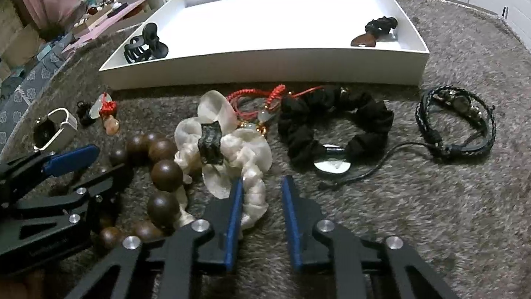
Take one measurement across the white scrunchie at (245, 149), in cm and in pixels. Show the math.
Actual span ≈ 4.6 cm
Opposite edges: (206, 186), (254, 130)
Span in pixels = √((254 - 206)² + (186 - 130)²) = 74 px
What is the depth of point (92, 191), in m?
0.109
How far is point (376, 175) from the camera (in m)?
0.119
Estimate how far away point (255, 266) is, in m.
0.100
